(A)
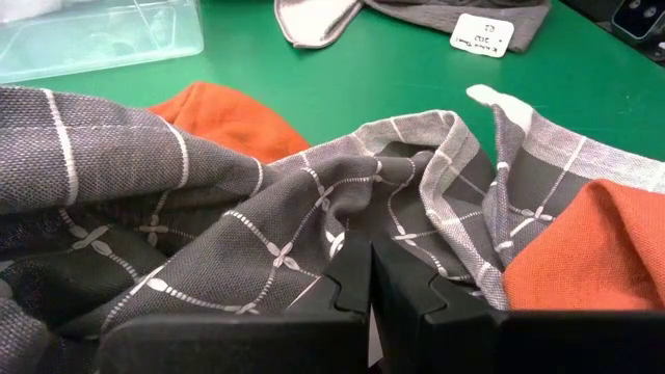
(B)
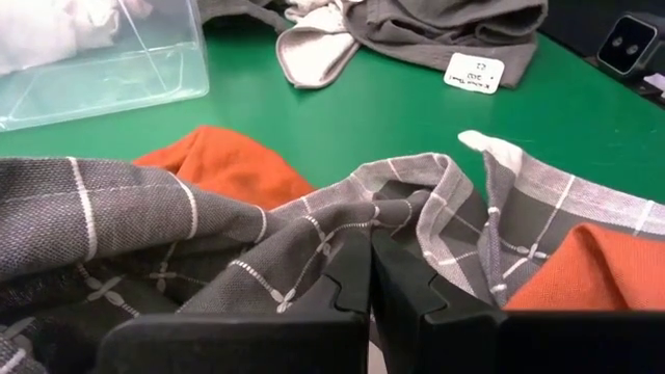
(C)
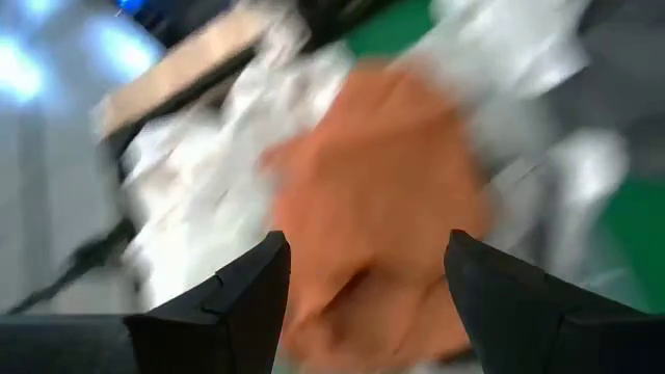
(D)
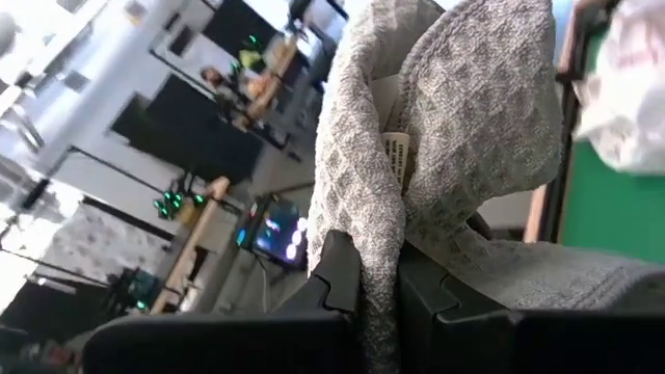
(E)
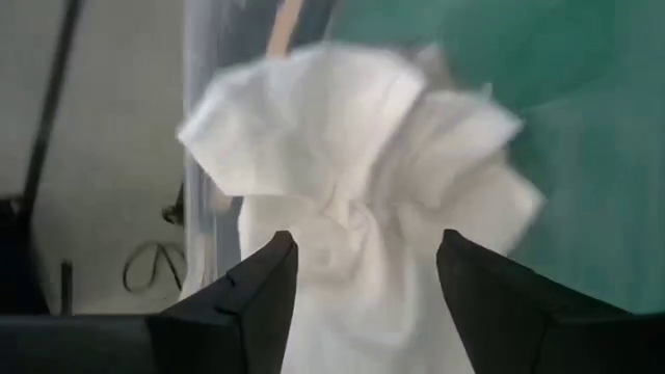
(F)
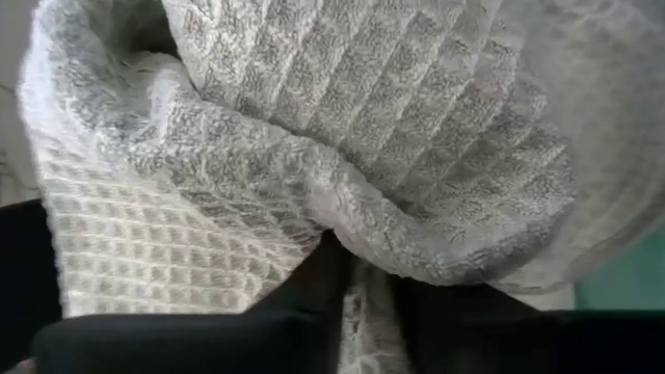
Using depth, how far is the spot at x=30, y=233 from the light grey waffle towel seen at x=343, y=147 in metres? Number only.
1.912

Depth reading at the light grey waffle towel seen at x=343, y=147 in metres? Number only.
0.090

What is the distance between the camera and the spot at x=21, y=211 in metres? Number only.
1.467

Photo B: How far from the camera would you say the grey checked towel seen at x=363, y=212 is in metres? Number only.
0.155

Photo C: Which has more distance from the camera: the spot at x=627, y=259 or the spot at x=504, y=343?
spot at x=627, y=259

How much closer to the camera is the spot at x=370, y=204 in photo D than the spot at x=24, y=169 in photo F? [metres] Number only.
1.959

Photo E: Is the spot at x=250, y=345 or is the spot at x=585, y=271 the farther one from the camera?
spot at x=585, y=271

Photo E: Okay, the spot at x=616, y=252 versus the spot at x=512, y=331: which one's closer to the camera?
spot at x=512, y=331

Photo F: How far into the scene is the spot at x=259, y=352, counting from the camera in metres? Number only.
0.036

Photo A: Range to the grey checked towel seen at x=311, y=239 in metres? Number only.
0.135

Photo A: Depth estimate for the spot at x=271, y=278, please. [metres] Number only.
0.123

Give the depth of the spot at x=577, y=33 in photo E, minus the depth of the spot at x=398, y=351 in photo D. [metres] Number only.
0.168

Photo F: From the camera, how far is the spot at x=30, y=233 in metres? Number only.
1.449

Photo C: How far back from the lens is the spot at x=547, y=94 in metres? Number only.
0.319

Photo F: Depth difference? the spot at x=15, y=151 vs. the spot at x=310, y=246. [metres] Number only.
1.932

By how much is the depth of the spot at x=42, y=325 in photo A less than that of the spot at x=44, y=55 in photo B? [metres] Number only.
0.195

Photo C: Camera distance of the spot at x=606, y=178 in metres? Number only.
0.294

